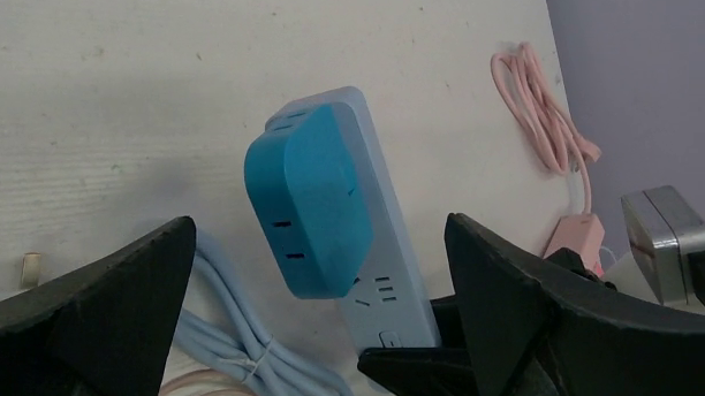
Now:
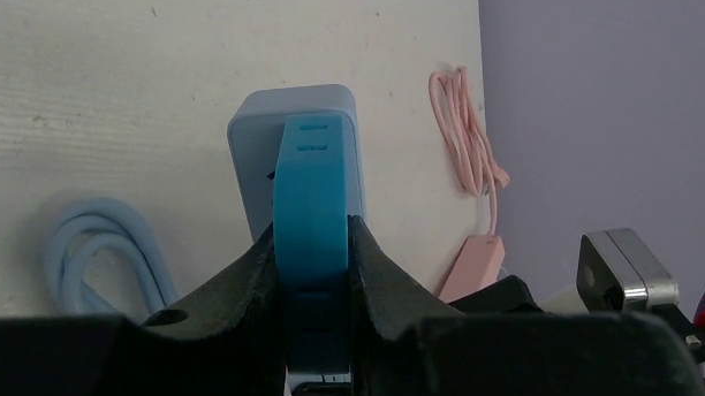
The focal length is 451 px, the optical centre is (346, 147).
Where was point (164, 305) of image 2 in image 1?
[241, 314]
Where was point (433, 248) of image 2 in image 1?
[519, 234]
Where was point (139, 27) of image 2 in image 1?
[188, 72]
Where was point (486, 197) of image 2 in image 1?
[577, 174]
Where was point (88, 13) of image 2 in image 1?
[143, 70]
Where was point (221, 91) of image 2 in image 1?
[270, 115]
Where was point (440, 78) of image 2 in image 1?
[503, 59]
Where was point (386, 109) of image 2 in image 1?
[444, 102]
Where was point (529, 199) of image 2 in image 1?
[630, 169]
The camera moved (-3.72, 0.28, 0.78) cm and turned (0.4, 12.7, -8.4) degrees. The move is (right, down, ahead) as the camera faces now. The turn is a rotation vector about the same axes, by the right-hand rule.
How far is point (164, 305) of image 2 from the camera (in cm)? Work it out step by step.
Same point in image 1: (241, 314)
Lens distortion: small
Corrected for the turn = (241, 314) rotated by (-0.4, -12.7, 8.4) degrees = (101, 306)
Parallax in x = 101 − 164 = -63 px
Pixels from centre = 101 − 346 = -245 px
Depth = (focal length × move right − pixels from centre × move ahead) / parallax = (451 × (-3.72) − (-245) × 0.78) / (-63) = (-1677.72 − (-191.1)) / (-63) = -1486.62 / (-63) = 23.6 cm
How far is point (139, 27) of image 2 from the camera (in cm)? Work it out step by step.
Same point in image 1: (188, 72)
Lens distortion: small
Corrected for the turn = (188, 72) rotated by (-0.4, -12.7, 8.4) degrees = (79, 35)
Parallax in x = 79 − 139 = -60 px
Pixels from centre = 79 − 346 = -267 px
Depth = (focal length × move right − pixels from centre × move ahead) / parallax = (451 × (-3.72) − (-267) × 0.78) / (-60) = (-1677.72 − (-208.26)) / (-60) = -1469.46 / (-60) = 24.5 cm
